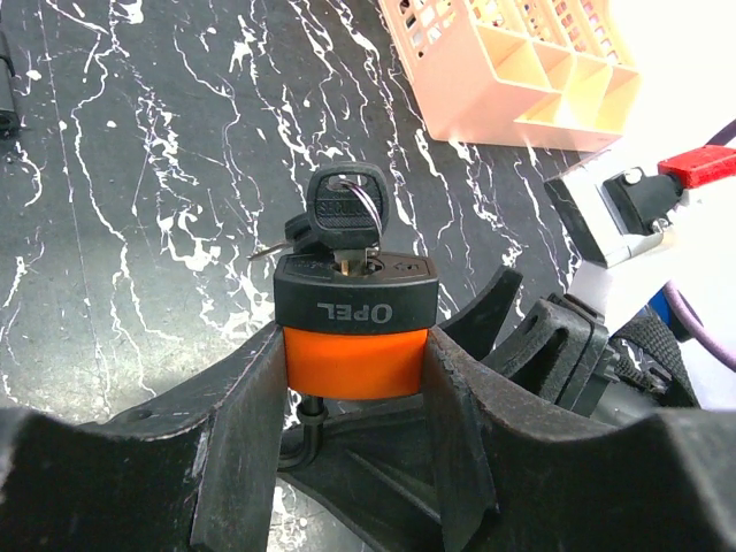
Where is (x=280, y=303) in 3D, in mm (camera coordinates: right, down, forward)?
(-23, 7, 128)

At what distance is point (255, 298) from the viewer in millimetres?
295

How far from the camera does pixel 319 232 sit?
0.120 meters

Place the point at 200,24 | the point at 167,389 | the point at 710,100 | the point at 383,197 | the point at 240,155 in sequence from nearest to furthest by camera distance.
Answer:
1. the point at 383,197
2. the point at 167,389
3. the point at 240,155
4. the point at 200,24
5. the point at 710,100

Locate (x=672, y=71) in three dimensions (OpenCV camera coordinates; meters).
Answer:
(0.383, -0.254, 0.546)

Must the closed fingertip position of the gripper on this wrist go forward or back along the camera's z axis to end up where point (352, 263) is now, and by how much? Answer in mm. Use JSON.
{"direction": "back", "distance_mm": 24}

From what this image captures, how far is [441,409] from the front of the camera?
4.35 inches

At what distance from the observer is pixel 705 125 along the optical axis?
52.5cm

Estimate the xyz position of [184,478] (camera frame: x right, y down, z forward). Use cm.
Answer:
(-2.4, 2.7, 6.1)

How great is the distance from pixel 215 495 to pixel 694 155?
179mm

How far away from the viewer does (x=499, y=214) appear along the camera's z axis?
46.5cm

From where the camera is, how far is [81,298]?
0.243 m

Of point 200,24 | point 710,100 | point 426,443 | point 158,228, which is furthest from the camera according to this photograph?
point 710,100

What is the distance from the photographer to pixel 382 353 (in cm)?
12.6

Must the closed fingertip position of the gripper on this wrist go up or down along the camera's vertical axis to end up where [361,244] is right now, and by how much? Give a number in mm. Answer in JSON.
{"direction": "up", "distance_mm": 28}

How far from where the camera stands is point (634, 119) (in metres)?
0.587

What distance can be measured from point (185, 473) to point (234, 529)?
3.1 cm

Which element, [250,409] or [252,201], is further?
[252,201]

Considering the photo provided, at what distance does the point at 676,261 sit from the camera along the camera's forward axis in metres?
0.159

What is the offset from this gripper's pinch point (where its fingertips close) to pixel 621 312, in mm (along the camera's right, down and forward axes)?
(96, -7, 12)

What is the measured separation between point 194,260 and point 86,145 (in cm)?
9.5

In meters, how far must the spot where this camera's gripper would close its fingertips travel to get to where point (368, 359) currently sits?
0.024

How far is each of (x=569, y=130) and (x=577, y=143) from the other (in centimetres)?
6.0

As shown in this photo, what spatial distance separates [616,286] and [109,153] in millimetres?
286

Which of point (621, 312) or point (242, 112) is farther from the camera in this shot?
point (242, 112)

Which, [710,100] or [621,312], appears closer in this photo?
[621,312]

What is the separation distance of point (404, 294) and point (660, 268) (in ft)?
0.343
